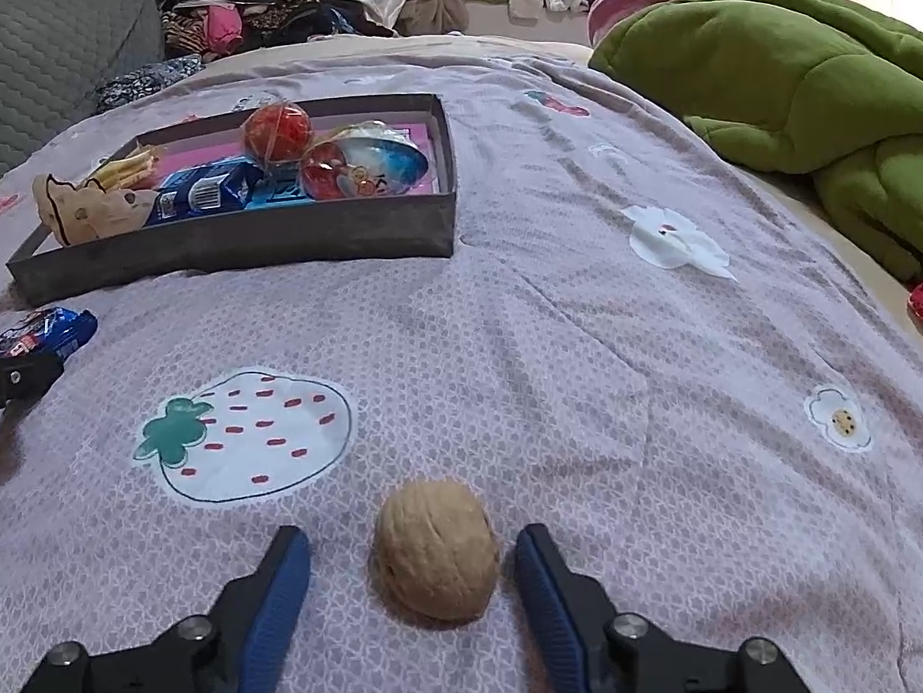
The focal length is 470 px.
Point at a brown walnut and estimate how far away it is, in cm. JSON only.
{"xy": [435, 550], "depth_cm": 10.1}
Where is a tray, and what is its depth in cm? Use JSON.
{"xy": [236, 248], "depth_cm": 22.7}
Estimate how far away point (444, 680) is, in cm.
9.5
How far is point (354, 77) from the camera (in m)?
0.52
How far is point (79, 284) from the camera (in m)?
0.23
